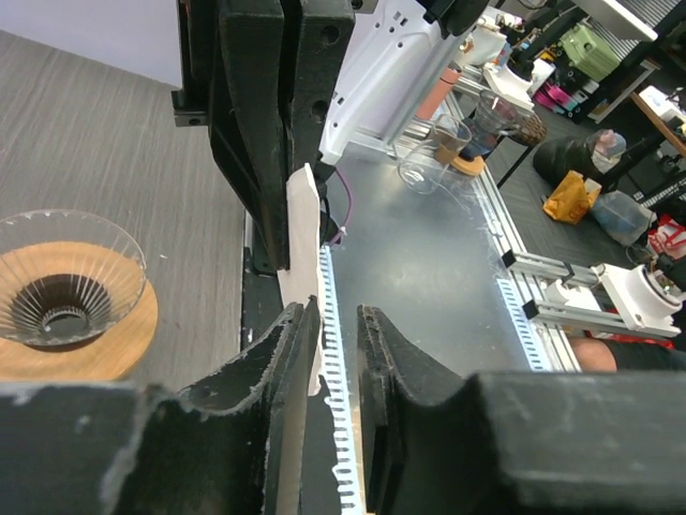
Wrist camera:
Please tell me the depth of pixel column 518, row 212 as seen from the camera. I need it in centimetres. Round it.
It's about 272 cm away.

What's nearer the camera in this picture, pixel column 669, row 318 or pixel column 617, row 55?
Pretty sure it's pixel column 669, row 318.

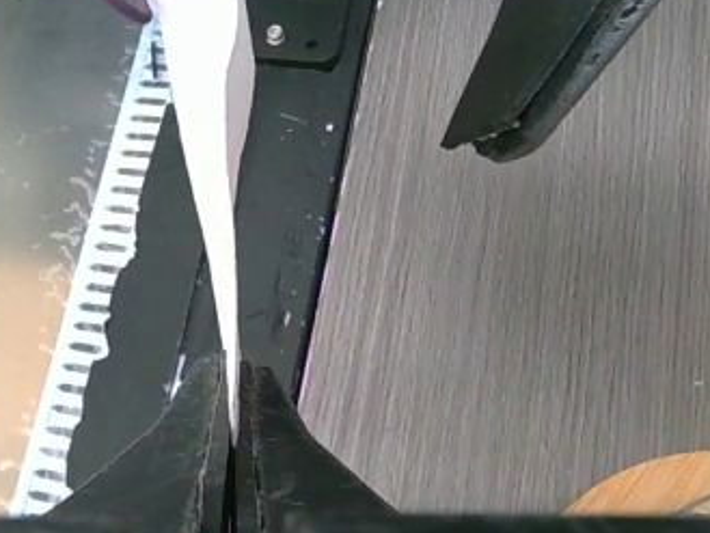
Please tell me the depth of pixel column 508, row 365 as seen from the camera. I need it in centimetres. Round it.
It's about 40 cm away.

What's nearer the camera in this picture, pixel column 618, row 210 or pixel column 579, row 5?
Pretty sure it's pixel column 579, row 5.

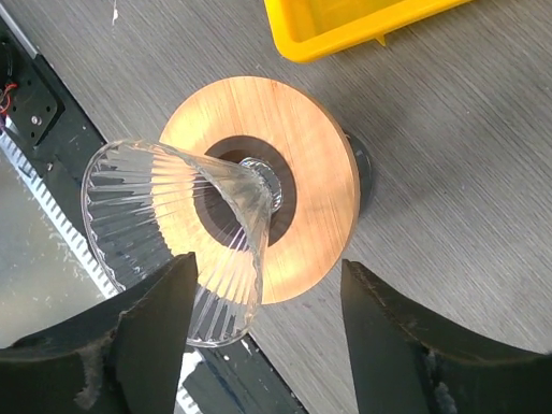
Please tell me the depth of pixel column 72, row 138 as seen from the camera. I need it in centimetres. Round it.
It's about 46 cm away.

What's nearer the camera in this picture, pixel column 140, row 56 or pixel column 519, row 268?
Pretty sure it's pixel column 519, row 268.

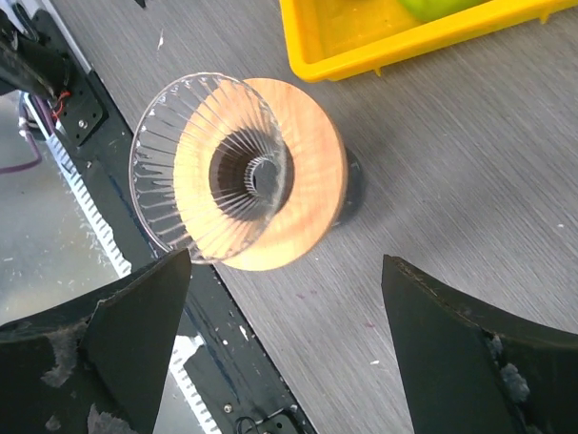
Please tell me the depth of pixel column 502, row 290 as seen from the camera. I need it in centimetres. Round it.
It's about 30 cm away.

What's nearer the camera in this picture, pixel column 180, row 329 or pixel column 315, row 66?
Pretty sure it's pixel column 315, row 66.

